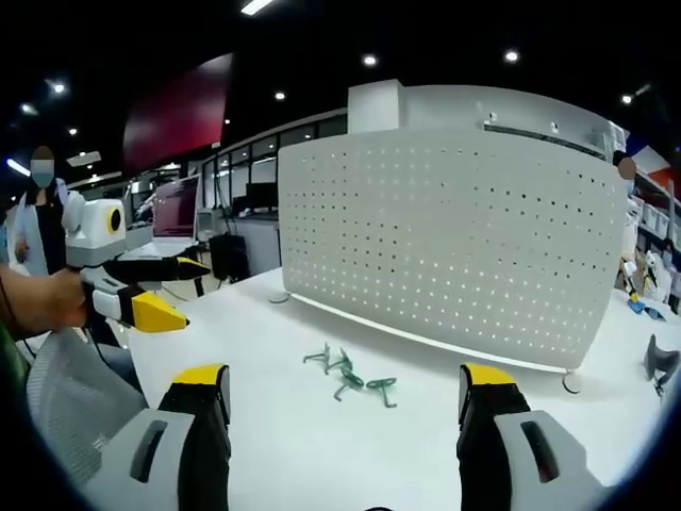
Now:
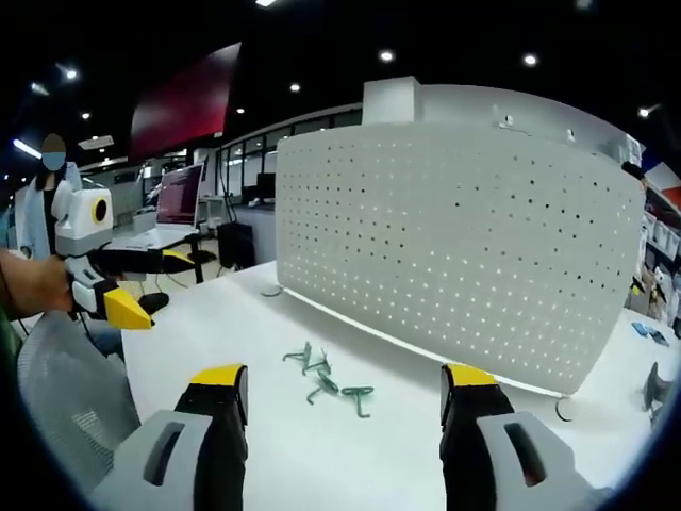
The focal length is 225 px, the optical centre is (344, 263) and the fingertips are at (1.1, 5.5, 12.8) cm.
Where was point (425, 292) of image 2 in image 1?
[432, 286]
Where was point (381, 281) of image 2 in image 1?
[390, 280]
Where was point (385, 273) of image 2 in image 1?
[393, 271]
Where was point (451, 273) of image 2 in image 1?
[455, 266]
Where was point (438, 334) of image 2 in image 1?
[448, 325]
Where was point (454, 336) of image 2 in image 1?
[463, 325]
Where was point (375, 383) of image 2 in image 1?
[397, 375]
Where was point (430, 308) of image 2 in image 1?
[438, 300]
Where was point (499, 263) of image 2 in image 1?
[498, 254]
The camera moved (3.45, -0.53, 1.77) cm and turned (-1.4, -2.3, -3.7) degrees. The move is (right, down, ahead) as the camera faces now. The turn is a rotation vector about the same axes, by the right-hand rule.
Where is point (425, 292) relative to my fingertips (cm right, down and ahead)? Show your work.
Match in image 1: (432, 286)
Lens distortion: too large to triangulate
Depth ~ 33.0 cm
Right of the camera ~ 12.5 cm
Down from the camera ~ 4.4 cm
From the fingertips = (right, down, depth) - fingertips = (12.5, 4.4, 33.0) - (1.1, 5.5, 12.8) = (11.4, -1.1, 20.2) cm
Between the fingers? no
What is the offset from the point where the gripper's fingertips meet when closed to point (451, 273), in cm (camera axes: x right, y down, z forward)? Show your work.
Match in image 1: (455, 266)
Lens distortion: too large to triangulate
Depth ~ 29.7 cm
Right of the camera ~ 15.4 cm
Down from the camera ~ 1.4 cm
From the fingertips = (right, down, depth) - fingertips = (15.4, 1.4, 29.7) - (1.1, 5.5, 12.8) = (14.3, -4.1, 16.9) cm
Between the fingers? no
